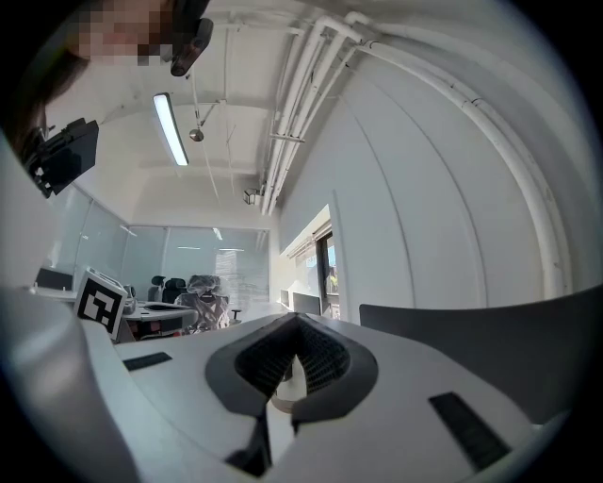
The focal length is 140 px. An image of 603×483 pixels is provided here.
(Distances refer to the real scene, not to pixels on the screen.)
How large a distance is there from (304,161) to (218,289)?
2.001 m

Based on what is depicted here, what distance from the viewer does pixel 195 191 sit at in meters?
2.890

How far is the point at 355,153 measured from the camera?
0.895 m

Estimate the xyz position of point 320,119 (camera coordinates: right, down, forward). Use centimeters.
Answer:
(26.5, -152.1, 141.6)

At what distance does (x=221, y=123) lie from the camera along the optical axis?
188.5 cm

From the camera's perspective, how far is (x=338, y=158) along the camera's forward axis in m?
1.107

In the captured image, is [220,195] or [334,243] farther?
[220,195]

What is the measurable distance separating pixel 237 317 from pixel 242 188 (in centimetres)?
301.5

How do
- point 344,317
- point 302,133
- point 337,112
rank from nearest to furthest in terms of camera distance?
point 344,317, point 337,112, point 302,133

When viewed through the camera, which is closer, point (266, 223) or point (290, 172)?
point (290, 172)

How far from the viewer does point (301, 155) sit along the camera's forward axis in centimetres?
210.8

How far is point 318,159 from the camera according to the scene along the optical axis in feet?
4.859

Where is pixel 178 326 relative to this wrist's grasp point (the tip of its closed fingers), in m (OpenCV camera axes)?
(-0.176, 0.074, 0.052)

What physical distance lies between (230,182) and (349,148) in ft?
10.631

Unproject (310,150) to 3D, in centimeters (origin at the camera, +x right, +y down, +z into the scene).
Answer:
(15.2, -125.9, 173.3)

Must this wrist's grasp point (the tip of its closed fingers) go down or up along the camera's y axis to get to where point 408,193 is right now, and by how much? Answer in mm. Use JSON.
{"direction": "up", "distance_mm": 283}

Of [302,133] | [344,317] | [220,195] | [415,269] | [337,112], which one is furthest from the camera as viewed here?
[220,195]

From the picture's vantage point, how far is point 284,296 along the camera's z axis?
2.328 metres

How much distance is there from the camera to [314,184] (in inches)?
62.88

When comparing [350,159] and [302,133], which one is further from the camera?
[302,133]

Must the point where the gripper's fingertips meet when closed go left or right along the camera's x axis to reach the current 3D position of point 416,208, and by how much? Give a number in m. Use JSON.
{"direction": "right", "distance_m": 0.526}

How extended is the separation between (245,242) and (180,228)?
1.559m

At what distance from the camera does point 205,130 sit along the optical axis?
6.355ft

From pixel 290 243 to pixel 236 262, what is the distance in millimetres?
1380

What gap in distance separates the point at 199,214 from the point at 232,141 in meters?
1.720

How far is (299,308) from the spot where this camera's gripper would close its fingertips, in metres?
1.417

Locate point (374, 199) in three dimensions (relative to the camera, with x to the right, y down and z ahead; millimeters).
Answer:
(441, -255, 757)
